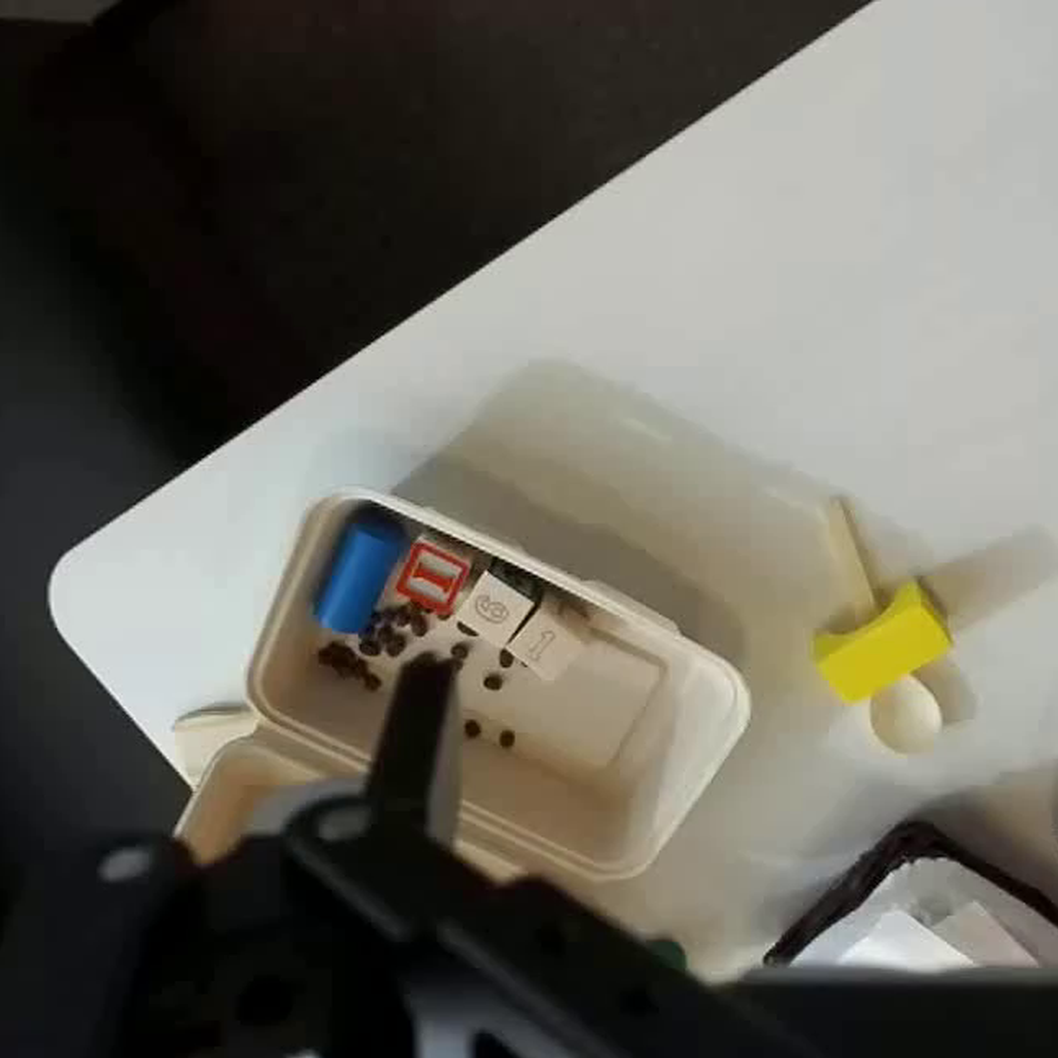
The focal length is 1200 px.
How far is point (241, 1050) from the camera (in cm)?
11.4
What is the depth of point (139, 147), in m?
1.259
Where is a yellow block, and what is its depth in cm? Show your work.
Position in the image: (872, 656)
Edges: (825, 677), (937, 611)
Size in pixels = √((937 - 825)² + (677 - 611)²) = 130 px
True size ≈ 6.3 cm
Depth = focal length × true size / size in pixels = 1200 × 6.3 / 130 = 58.2 cm
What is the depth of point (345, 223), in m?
1.369
